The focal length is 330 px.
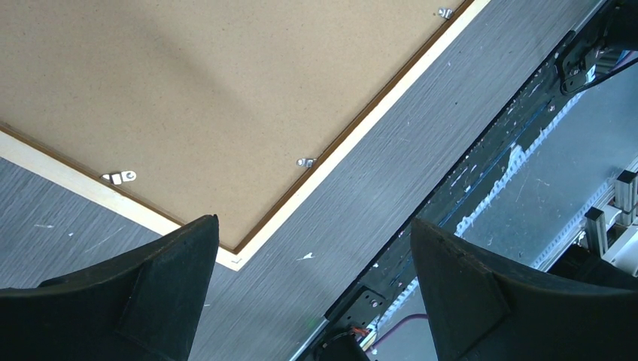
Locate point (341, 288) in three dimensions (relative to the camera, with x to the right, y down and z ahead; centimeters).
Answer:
(3.2, 14.5, 44.4)

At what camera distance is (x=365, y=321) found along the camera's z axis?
19.49 inches

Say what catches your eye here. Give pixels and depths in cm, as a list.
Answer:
- backing (188,90): 23.6 cm

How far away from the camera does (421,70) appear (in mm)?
316

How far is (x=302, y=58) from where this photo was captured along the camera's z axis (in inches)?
10.46

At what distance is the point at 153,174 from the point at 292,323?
0.912 feet

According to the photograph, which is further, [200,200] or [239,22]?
[200,200]

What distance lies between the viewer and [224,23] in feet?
0.749

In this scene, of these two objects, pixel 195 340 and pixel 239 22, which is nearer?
pixel 239 22

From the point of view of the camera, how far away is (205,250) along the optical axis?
12.9cm

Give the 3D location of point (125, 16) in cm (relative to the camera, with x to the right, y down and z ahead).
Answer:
(-12.1, -10.4, 20.1)

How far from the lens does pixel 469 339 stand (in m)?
0.091

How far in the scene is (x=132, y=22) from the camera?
0.204 metres

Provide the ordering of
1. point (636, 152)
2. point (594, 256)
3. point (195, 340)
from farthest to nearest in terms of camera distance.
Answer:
point (594, 256), point (636, 152), point (195, 340)

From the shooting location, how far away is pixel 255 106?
26.4 centimetres

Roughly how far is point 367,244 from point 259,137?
22.4 cm

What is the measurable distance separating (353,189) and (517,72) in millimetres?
271

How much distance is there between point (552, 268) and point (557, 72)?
0.614 metres
